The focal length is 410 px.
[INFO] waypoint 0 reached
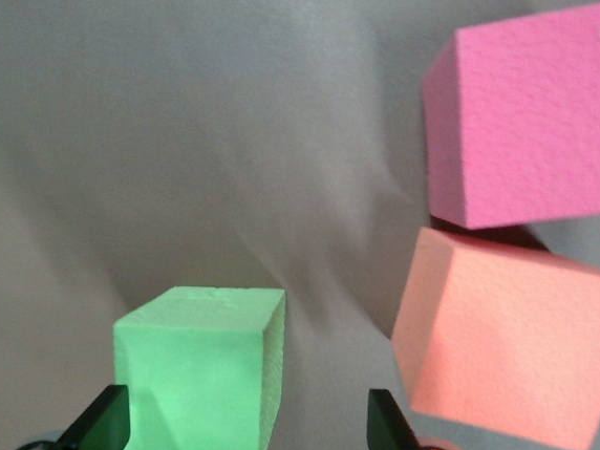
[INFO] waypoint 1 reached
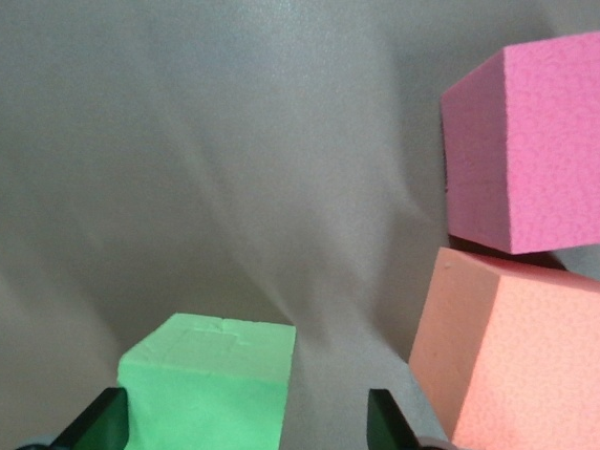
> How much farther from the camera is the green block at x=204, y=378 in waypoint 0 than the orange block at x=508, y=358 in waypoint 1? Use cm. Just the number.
2.5
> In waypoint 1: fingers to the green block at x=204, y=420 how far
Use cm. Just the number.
3.1
